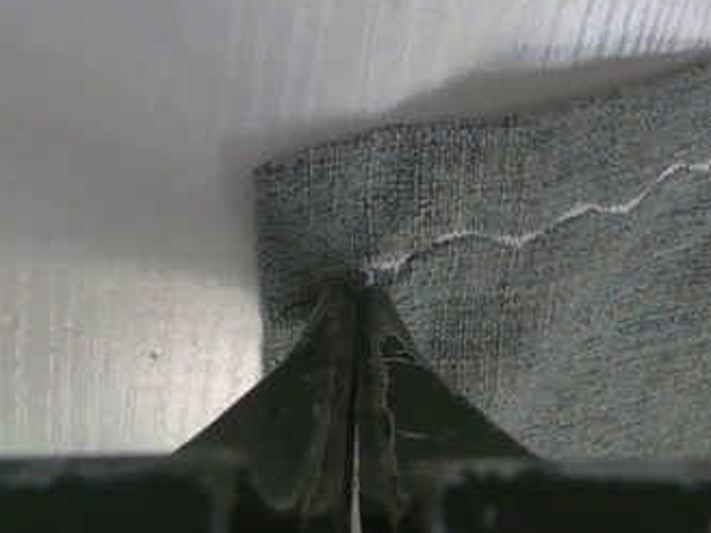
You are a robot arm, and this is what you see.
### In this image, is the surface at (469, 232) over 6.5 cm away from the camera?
yes

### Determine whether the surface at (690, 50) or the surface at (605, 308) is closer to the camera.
The surface at (690, 50) is nearer the lens.

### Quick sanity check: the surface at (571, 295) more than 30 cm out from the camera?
no

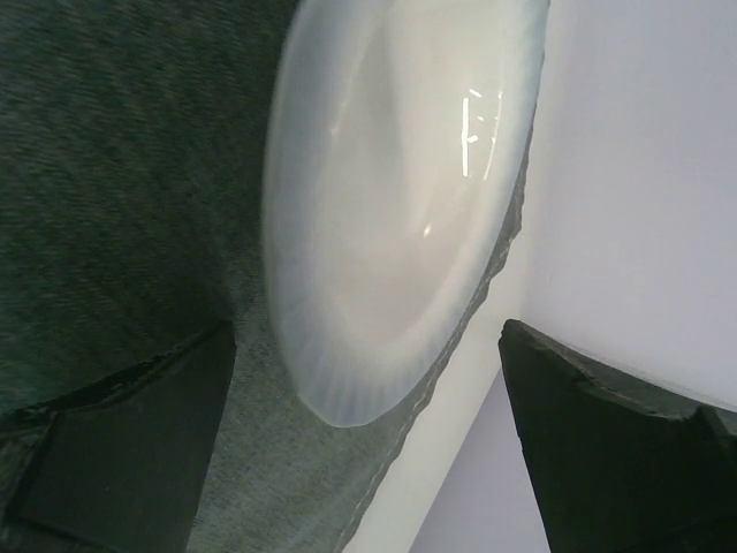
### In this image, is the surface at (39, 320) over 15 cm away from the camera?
no

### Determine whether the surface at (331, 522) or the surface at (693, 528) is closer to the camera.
The surface at (693, 528) is nearer the lens.

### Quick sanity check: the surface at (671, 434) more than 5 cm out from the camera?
yes

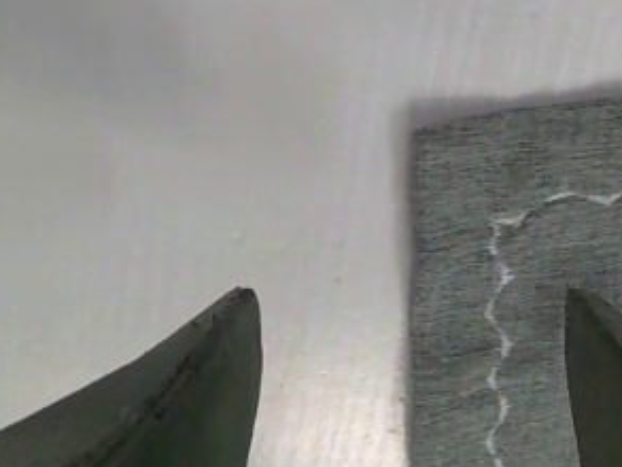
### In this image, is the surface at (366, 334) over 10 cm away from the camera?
yes

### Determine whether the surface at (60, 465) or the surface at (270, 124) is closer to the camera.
The surface at (60, 465) is nearer the lens.

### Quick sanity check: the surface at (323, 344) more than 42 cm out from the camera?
no

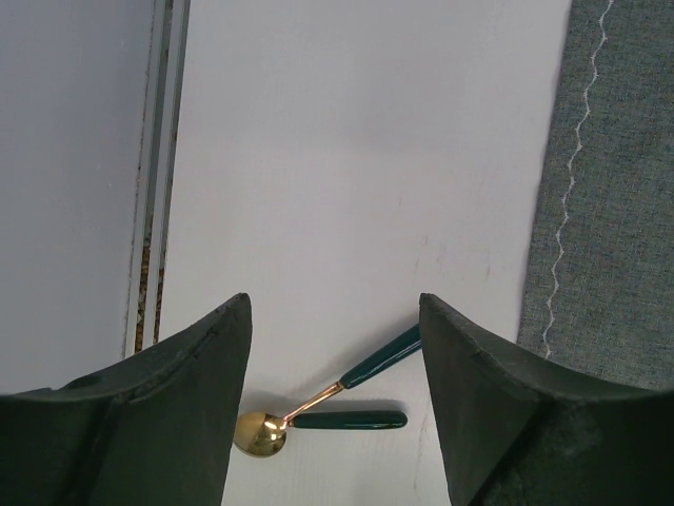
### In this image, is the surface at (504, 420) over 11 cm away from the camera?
no

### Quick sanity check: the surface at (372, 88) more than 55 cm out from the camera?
no

